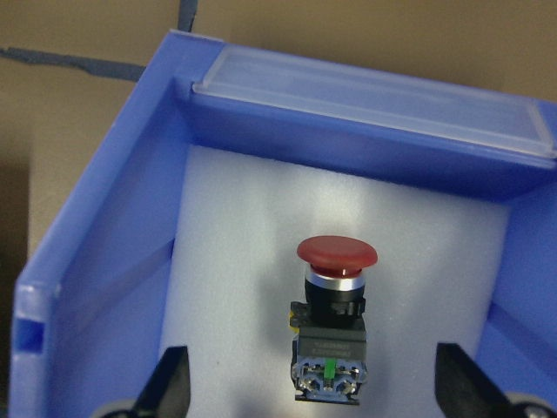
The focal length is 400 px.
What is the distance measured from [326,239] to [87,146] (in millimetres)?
159

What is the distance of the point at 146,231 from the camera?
0.177 meters

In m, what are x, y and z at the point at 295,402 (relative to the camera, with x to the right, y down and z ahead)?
(0.009, 0.112, 0.234)

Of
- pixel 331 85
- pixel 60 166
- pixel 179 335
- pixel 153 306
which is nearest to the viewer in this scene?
pixel 331 85

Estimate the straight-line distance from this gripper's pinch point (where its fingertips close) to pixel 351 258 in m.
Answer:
0.048

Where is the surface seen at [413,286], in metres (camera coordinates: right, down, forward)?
(0.073, 0.042, 0.220)

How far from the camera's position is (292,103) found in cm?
17.3

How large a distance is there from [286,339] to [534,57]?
8.39 inches

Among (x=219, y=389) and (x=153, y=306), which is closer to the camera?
(x=153, y=306)

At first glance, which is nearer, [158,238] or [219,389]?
[158,238]

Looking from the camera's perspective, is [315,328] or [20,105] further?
[20,105]

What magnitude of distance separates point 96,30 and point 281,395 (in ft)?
0.787

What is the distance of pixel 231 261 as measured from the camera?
22.4cm

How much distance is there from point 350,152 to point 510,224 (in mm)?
95

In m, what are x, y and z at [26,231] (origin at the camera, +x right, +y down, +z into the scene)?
(-0.163, 0.014, 0.260)

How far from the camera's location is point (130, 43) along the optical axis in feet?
0.783

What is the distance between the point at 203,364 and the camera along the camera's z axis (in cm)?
23.3

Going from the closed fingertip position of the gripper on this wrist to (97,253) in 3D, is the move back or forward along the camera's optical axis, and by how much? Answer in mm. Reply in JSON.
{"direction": "back", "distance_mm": 25}

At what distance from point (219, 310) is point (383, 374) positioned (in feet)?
0.325

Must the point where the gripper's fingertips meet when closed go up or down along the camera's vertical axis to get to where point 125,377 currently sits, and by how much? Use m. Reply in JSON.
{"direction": "down", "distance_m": 0.020}

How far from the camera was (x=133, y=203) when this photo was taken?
15.6 cm

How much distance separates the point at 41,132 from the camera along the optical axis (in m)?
0.250

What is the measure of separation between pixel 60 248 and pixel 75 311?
21mm

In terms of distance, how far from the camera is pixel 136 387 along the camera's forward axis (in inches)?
8.04

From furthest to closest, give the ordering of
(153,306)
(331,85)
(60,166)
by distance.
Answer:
1. (60,166)
2. (153,306)
3. (331,85)

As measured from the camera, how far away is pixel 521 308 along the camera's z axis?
0.193 meters

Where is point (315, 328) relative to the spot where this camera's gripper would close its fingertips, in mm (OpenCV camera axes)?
(5, -2, 27)
